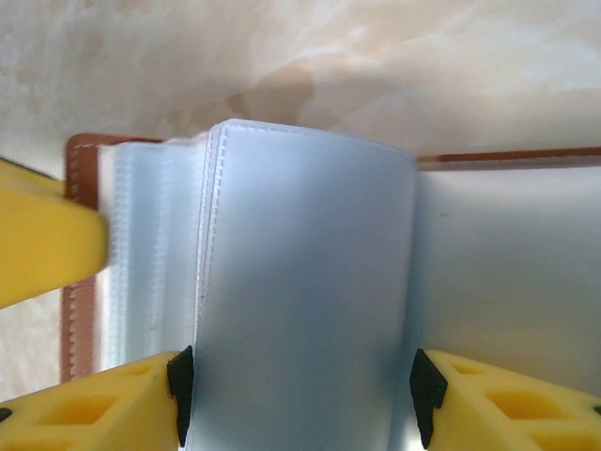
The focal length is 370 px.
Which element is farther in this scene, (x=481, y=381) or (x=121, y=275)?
(x=121, y=275)

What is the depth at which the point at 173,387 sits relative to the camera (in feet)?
0.272

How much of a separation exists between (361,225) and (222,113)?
0.084 meters

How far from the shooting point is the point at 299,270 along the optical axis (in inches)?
3.51

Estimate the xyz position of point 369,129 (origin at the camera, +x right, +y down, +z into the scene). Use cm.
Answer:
(2.0, -3.0, 11.0)

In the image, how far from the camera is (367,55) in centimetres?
11.1

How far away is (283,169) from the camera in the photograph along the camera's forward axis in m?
0.088

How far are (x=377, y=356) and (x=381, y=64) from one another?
82 millimetres

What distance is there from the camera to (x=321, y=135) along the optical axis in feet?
0.290

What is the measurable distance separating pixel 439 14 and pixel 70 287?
126 mm

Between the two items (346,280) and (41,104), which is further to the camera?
(41,104)

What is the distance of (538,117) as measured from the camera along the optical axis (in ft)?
0.282

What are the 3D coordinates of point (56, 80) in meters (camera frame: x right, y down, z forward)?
(-0.151, -0.092, 0.226)

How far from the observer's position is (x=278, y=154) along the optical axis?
88 mm

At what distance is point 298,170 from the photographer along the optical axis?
3.48 inches

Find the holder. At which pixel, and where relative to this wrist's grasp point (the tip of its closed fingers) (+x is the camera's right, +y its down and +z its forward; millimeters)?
(81,169), offset (-58, -51, 2)

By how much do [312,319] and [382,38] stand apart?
0.272ft

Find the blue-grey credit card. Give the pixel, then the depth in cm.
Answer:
[306, 282], 8.9 cm

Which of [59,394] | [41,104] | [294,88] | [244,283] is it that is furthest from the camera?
[41,104]
